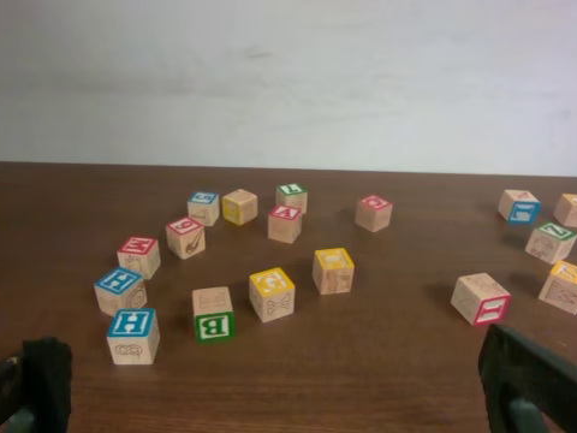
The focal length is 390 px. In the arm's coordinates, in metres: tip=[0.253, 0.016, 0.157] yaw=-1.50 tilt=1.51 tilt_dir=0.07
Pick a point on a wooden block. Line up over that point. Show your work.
Wooden block: pixel (569, 283)
Where the gripper would land: below the image
Offset right in the image ~ 0.271 m
Offset up in the image ~ 0.204 m
Image right, in the arm's axes = (cos(yaw), sin(yaw)) = (cos(-1.50), sin(-1.50)) = (0.071, -0.997)
Image up, in the arm's axes = (-sin(yaw), cos(yaw)) = (0.997, 0.071)
Move = offset right * image right + offset up * image up = 0.271 * (0.071, -0.997) + 0.204 * (0.997, 0.071) = (0.223, -0.256) m
New position = tip + move = (0.253, 0.016) + (0.223, -0.256) = (0.476, -0.240) m
Distance to move = sqrt(0.223**2 + (-0.256)**2) = 0.340 m
Lined up before the move (within 0.02 m)? 0.340 >= 0.02, so no
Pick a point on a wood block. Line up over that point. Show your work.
Wood block: pixel (272, 288)
Where the gripper would land: below the image
Offset right in the image ~ 0.008 m
Offset up in the image ~ 0.191 m
Image right, in the arm's axes = (cos(yaw), sin(yaw)) = (cos(-1.50), sin(-1.50)) = (0.071, -0.997)
Image up, in the arm's axes = (-sin(yaw), cos(yaw)) = (0.997, 0.071)
Move = offset right * image right + offset up * image up = 0.008 * (0.071, -0.997) + 0.191 * (0.997, 0.071) = (0.191, 0.006) m
New position = tip + move = (0.253, 0.016) + (0.191, 0.006) = (0.444, 0.022) m
Distance to move = sqrt(0.191**2 + 0.006**2) = 0.191 m
Lined up before the move (within 0.02 m)? 0.191 >= 0.02, so no
